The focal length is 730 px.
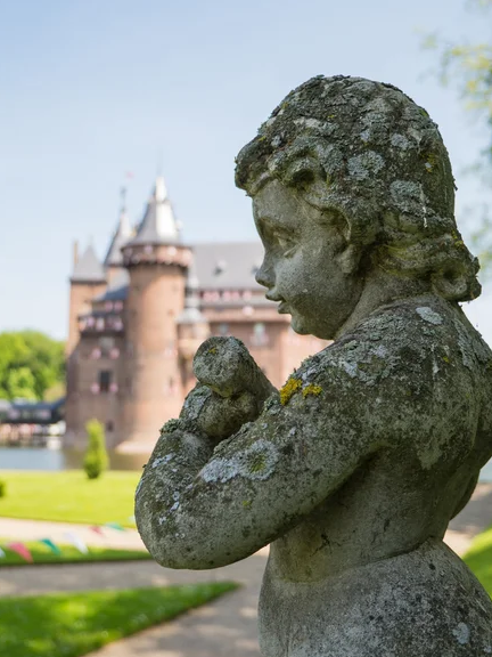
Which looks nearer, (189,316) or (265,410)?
(265,410)

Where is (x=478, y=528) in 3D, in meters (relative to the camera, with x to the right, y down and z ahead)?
(5.18, 4.45, 16.29)

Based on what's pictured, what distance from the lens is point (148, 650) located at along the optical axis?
775 cm

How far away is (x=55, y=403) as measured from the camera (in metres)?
74.8

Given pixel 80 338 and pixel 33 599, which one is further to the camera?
pixel 80 338

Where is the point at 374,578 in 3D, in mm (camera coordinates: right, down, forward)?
(339, 661, 1936)

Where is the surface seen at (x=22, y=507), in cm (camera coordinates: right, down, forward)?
(-558, 444, 1823)

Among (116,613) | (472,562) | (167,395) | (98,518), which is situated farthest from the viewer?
(167,395)

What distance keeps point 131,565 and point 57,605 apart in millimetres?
3062

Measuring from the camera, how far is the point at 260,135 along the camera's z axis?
229 centimetres

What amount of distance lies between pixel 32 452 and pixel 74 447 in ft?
13.3

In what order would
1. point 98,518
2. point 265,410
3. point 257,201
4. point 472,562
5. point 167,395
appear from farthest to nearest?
point 167,395, point 98,518, point 472,562, point 257,201, point 265,410

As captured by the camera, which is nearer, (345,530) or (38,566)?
(345,530)

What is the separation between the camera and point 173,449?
212cm

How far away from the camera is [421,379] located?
1880 millimetres

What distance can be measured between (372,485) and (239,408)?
470 millimetres

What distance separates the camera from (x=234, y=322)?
55188 millimetres

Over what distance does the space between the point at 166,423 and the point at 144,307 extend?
162 feet

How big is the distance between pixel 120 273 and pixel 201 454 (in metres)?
59.0

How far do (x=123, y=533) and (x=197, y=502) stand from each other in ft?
45.9

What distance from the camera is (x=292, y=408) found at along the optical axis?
1.85 metres

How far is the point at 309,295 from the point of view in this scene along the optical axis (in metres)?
2.20

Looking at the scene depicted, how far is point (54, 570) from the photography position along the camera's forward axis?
11535 mm
